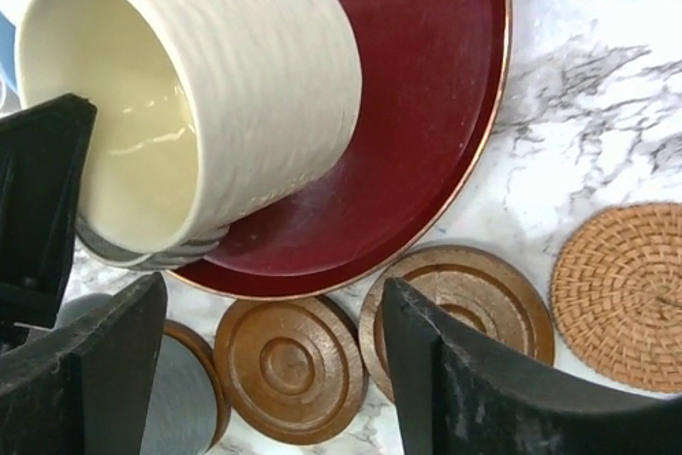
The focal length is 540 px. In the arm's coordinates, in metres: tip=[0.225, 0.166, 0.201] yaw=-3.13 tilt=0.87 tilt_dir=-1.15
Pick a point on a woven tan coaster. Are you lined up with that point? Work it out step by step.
Woven tan coaster: pixel (638, 276)
Going straight down, the gripper lands at: (412, 230)
Gap right in the image ≈ 0.111 m
Gap up in the image ≈ -0.023 m
Image right, in the arm's axes = (cos(yaw), sin(yaw)) = (cos(-3.13), sin(-3.13)) = (-1.000, -0.012)
Image up, in the arm's axes = (-sin(yaw), cos(yaw)) = (0.012, -1.000)
Move = gap right × image right + gap up × image up = 0.111 × (-1.000, -0.012) + (-0.023) × (0.012, -1.000) = (-0.111, 0.022) m
New position = tip + move = (0.225, 0.166) + (-0.111, 0.022) = (0.114, 0.188) m
Distance to move = √((-0.111)² + 0.022²) = 0.113 m
Lined up (within 0.02 m)? 0.113 ≥ 0.02, so no
